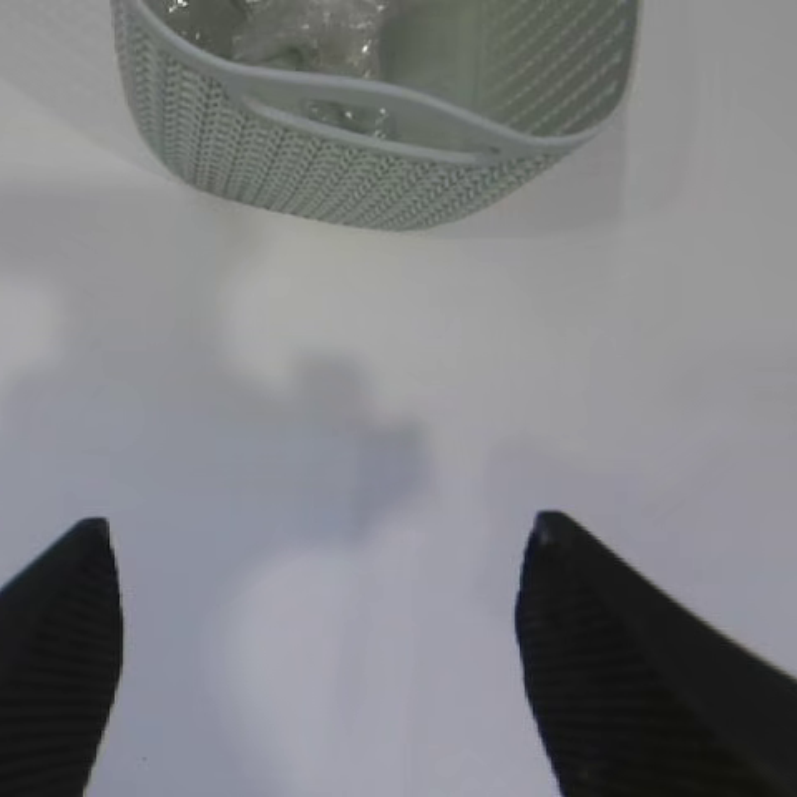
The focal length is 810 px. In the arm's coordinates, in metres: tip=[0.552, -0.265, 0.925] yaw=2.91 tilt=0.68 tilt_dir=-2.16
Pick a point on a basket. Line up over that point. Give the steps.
Basket: pixel (357, 166)
Spot straight below the gripper: (188, 536)
Error right in the picture: about 0.038 m
Error up in the picture: about 0.104 m
Picture right, in the arm's axes = (cos(yaw), sin(yaw)) = (cos(2.91), sin(2.91)) = (-0.973, 0.230)
Picture up, in the arm's axes = (-sin(yaw), cos(yaw)) = (-0.230, -0.973)
Move = error right * picture right + error up * picture up = 0.038 * (-0.973, 0.230) + 0.104 * (-0.230, -0.973) = (-0.061, -0.092) m
Target = tip + move = (0.552, -0.265) + (-0.061, -0.092) = (0.491, -0.357) m
Length of the move = sqrt((-0.061)^2 + (-0.092)^2) = 0.110 m
Lined up to begin with (within 0.02 m)? 0.110 >= 0.02, so no
